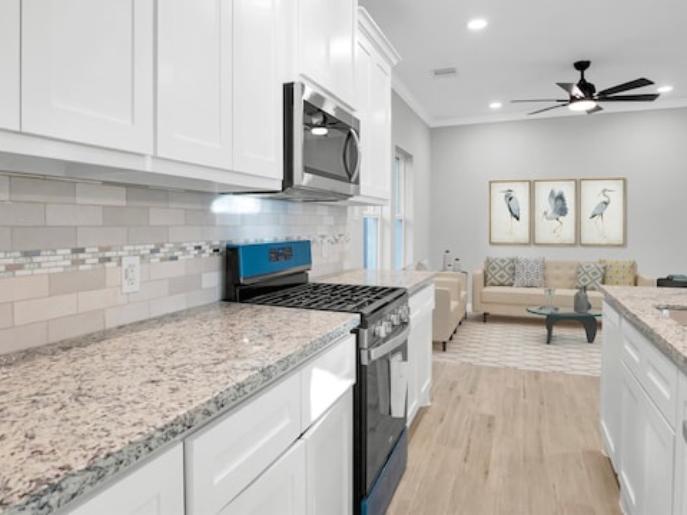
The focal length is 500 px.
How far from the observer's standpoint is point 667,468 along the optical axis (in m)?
1.51

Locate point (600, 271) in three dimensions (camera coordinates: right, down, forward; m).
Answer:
(3.14, 0.17, 6.51)

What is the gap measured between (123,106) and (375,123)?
2133 mm

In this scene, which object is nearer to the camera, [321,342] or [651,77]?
[321,342]

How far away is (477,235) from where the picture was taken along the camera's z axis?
745 centimetres

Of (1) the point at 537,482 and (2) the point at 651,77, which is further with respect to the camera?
(2) the point at 651,77

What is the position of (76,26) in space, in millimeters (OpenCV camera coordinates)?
(-546, -473, 986)

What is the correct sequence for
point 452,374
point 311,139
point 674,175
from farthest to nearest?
point 674,175
point 452,374
point 311,139

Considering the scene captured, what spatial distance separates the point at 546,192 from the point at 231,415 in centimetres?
693

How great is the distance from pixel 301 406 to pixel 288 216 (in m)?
1.46

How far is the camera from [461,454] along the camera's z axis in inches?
109

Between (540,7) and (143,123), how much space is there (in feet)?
11.6

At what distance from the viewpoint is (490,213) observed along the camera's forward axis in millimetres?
7359

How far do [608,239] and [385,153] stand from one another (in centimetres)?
485

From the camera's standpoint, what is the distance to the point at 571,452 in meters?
2.82

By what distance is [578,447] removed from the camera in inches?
114

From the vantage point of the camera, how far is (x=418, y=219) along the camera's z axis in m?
6.87

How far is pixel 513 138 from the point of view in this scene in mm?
7271

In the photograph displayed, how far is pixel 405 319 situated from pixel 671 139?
604cm

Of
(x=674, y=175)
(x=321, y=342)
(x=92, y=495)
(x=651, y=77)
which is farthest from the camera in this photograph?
(x=674, y=175)

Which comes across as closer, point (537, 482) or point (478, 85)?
point (537, 482)

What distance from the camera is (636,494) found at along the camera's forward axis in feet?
6.24

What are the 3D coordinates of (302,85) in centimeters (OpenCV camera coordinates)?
(-16, -65, 190)
